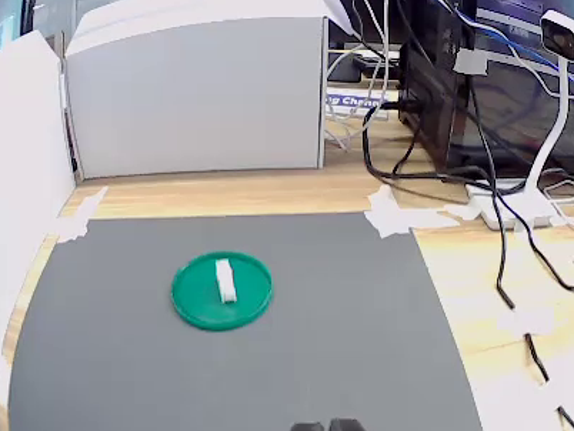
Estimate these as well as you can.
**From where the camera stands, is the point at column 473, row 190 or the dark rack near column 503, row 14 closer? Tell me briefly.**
The dark rack near column 503, row 14 is closer.

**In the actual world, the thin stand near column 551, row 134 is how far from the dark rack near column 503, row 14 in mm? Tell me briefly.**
Just about 156 mm.

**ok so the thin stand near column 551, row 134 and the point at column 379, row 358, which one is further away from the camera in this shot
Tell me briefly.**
The more distant is the thin stand near column 551, row 134.

